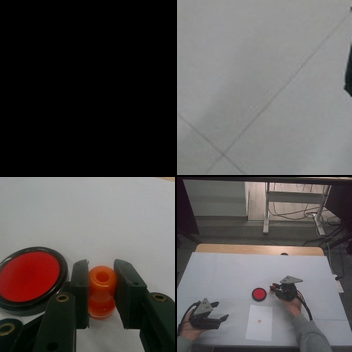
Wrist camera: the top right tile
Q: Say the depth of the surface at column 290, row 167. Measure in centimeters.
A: 15.0 cm.
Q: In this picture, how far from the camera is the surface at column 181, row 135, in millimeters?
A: 149 mm.
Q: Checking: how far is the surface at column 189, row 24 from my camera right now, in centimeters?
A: 17.4 cm.
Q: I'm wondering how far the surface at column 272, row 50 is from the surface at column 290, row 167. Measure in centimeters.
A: 5.5 cm.
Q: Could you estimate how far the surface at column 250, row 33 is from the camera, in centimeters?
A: 17.7 cm.
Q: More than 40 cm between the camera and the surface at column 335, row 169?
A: Nope.
